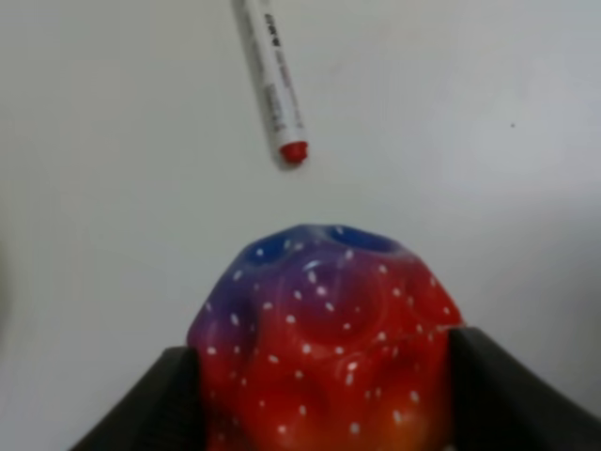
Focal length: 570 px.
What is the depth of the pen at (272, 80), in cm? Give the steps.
Physical size ≈ 1.6 cm
Opposite edges: (261, 84), (290, 76)
Apparent size = √((290 - 261)² + (84 - 76)²) = 30 px
Depth = focal length · physical size / apparent size = 570 · 1.6 / 30 = 30.4 cm
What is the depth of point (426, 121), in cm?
30.3
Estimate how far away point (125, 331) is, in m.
0.281
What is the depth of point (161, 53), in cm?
30.7
